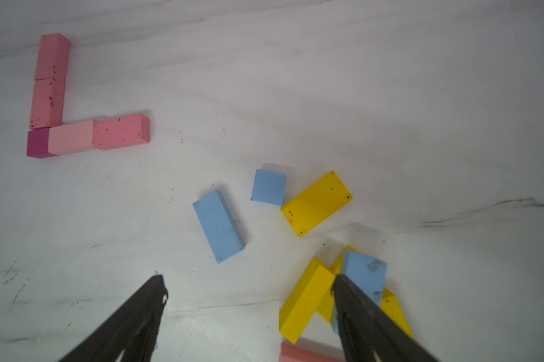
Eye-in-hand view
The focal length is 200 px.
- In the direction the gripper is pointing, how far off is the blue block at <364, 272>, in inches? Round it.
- Looks like 2 in.
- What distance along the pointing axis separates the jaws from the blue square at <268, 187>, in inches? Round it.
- Approximately 4 in.
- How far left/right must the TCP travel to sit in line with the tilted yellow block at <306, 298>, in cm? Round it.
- Should be 5 cm to the right.
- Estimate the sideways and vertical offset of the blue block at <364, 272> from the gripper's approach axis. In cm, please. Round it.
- Shift 9 cm to the right and 5 cm down.
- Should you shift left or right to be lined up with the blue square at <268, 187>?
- The answer is right.
